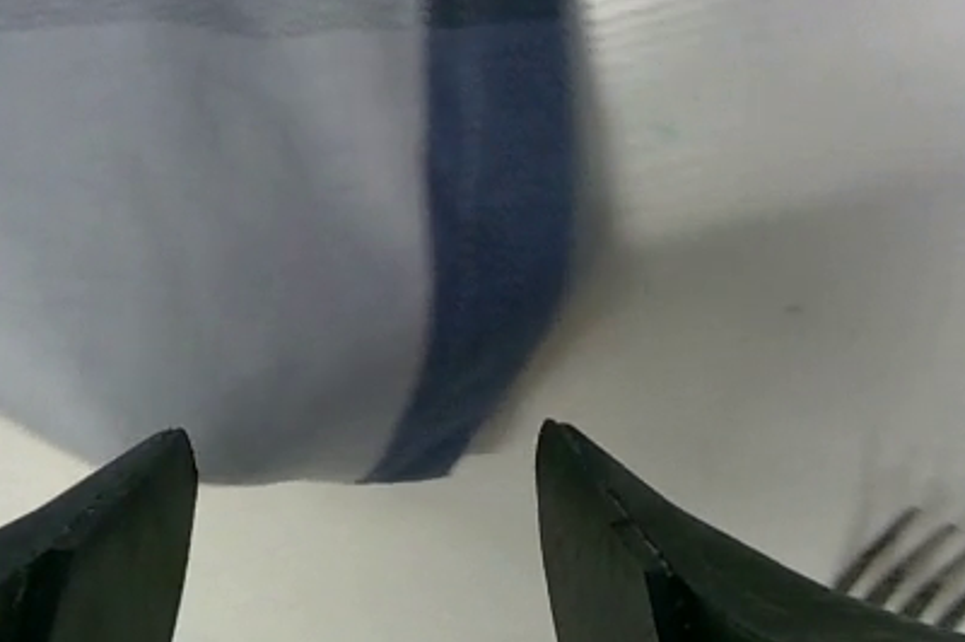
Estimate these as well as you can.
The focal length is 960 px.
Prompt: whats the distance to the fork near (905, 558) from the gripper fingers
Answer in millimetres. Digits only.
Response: 120

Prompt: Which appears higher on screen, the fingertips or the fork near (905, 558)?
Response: the fingertips

